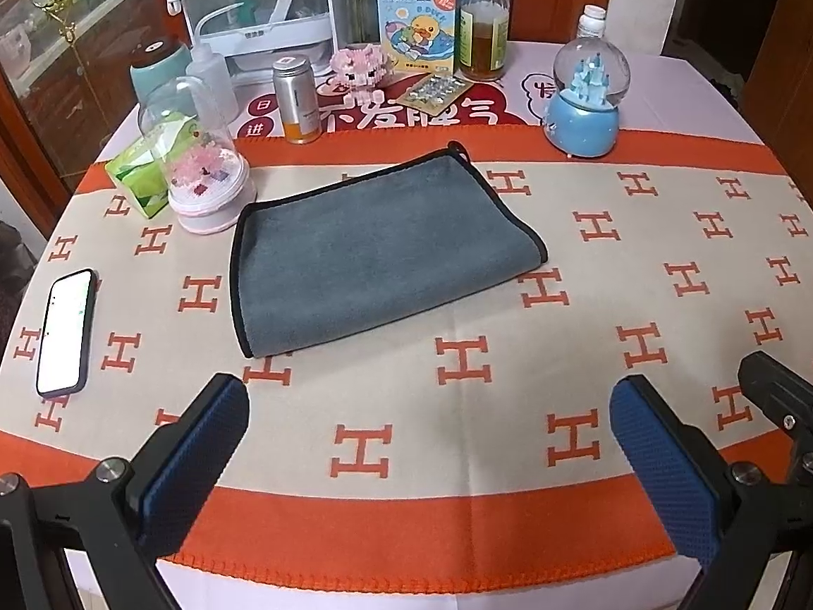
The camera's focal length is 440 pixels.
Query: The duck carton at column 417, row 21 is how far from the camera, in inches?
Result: That's 23.7 inches.
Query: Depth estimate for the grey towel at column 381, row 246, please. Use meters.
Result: I'd estimate 0.433 meters.
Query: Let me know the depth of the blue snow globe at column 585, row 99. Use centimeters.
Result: Estimated at 49.1 centimeters.
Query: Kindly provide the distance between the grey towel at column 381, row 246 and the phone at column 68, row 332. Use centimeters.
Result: It comes to 37.8 centimeters.
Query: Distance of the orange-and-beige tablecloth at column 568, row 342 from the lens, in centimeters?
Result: Roughly 37.9 centimeters from the viewpoint.
